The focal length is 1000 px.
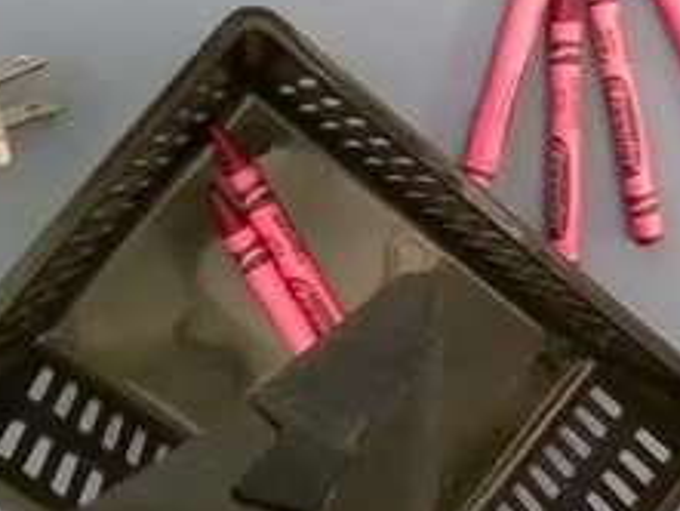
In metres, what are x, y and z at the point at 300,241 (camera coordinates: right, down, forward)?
(-0.009, -0.004, 0.264)

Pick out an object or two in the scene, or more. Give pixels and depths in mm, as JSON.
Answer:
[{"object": "black basket", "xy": [124, 380], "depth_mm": 270}]

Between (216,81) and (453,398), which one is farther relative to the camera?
(453,398)

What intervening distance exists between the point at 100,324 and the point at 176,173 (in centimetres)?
4.3

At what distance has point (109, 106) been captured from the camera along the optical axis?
10.09 inches

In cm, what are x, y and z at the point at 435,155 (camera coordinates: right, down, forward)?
(2.1, -2.1, 21.3)

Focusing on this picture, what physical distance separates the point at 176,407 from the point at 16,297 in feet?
0.24

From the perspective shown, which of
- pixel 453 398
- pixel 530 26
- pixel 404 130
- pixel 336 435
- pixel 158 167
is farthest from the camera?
pixel 453 398

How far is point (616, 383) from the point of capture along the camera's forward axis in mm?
269

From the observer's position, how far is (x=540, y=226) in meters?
0.28

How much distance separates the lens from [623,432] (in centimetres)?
26.0

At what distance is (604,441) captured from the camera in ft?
0.86

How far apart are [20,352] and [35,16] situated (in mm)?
80

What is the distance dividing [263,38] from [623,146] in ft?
0.37

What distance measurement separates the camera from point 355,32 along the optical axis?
25.9cm

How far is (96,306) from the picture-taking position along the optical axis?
0.27m

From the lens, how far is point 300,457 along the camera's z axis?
6.9cm

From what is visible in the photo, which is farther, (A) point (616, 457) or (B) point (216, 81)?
(A) point (616, 457)
